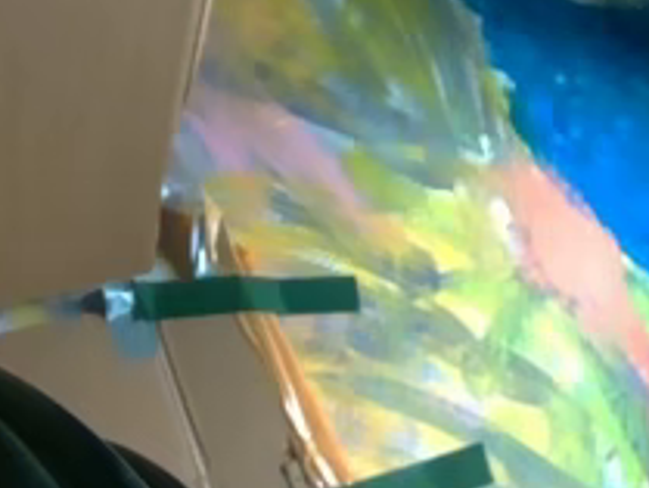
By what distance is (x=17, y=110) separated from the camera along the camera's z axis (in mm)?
787

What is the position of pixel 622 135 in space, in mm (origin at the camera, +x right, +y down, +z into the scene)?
(426, -155, 1494)

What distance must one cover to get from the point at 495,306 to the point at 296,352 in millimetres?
274

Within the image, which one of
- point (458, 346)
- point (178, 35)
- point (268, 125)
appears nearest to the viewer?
point (178, 35)

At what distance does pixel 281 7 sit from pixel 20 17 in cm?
77.8

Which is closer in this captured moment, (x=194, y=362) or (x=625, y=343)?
(x=194, y=362)

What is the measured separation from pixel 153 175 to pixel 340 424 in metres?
0.369

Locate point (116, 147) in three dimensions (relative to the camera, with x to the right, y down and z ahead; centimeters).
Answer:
(-18.4, -8.4, 88.6)

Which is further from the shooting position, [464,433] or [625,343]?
[625,343]

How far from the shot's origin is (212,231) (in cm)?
122.0

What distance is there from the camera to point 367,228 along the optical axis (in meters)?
1.290

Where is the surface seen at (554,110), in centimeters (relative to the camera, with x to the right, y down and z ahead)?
(32.7, -19.0, 148.8)

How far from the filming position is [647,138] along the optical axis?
150.2cm

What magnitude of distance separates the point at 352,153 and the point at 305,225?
0.137m

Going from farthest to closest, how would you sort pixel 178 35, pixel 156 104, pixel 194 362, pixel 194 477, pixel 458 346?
pixel 458 346 > pixel 194 362 > pixel 194 477 > pixel 156 104 > pixel 178 35

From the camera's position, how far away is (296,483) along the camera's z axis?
108.0 cm

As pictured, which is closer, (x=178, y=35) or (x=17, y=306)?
(x=178, y=35)

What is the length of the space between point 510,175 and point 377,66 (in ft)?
0.789

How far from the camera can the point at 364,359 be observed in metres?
1.188

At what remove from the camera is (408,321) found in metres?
1.232

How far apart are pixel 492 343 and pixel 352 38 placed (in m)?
0.489

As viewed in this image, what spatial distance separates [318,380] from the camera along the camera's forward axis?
3.792 ft

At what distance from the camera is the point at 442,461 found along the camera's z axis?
1.143 metres
